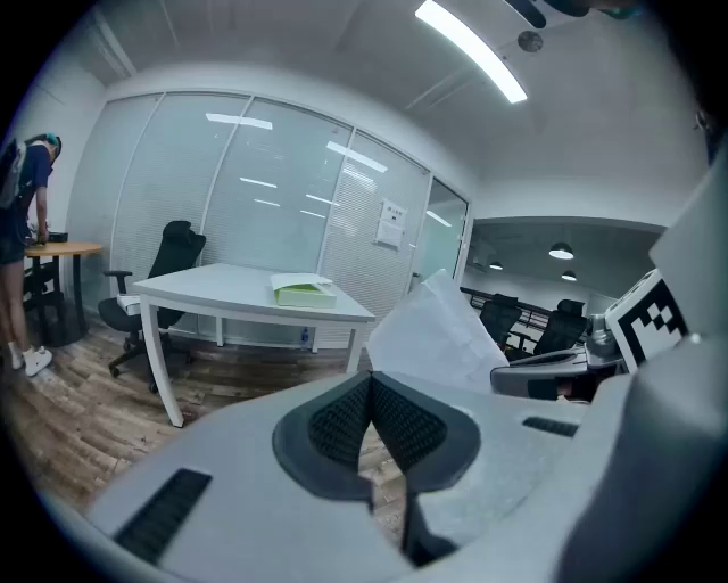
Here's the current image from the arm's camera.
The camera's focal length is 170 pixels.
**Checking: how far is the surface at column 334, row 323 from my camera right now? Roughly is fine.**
70 cm.

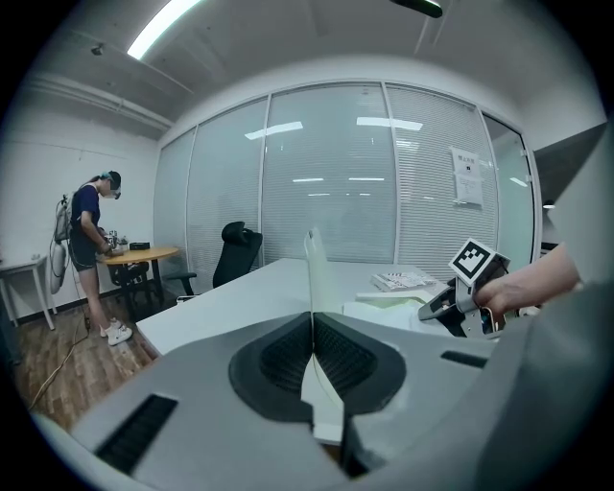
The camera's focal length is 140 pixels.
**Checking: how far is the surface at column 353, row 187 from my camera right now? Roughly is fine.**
101 cm.

